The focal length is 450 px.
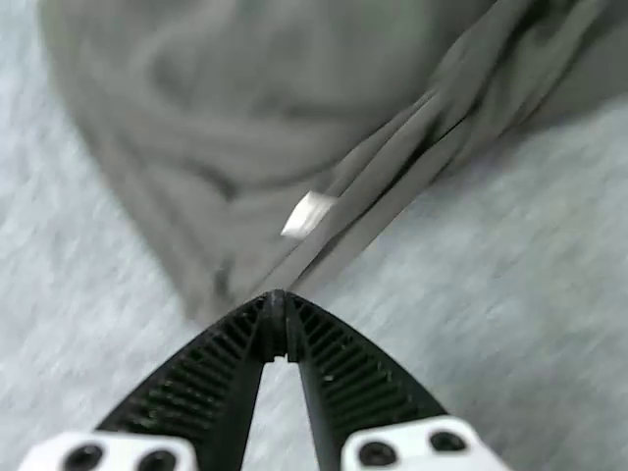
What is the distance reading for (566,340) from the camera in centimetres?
20.4

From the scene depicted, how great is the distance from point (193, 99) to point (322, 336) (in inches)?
5.53

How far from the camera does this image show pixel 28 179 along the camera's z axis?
21.5 centimetres

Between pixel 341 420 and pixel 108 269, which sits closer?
pixel 341 420

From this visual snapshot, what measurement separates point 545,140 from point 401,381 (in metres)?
0.154

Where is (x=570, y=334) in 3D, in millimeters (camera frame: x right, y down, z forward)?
(122, 47, 204)

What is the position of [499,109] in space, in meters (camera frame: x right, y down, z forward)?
(0.087, -0.054, 0.198)

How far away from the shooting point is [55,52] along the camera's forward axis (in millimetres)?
209

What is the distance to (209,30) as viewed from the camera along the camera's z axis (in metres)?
0.204

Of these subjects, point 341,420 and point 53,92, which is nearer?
point 341,420

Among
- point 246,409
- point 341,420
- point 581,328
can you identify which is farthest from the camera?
point 581,328

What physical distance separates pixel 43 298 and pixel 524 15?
25.8cm

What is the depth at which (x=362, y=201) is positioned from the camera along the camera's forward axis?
0.205 metres

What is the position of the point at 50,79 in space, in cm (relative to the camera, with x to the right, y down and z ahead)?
(-11.9, -7.1, 21.0)

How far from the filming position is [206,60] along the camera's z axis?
20.5 centimetres

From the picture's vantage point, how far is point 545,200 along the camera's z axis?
200mm

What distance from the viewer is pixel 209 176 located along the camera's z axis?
21.0 cm

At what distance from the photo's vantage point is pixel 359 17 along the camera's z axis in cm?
19.9

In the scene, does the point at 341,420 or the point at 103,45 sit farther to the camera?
the point at 103,45

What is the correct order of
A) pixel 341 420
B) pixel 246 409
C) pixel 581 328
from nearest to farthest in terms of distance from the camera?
pixel 341 420, pixel 246 409, pixel 581 328

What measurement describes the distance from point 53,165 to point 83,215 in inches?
1.09

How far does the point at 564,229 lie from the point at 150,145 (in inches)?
7.61

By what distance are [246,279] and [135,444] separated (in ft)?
0.459
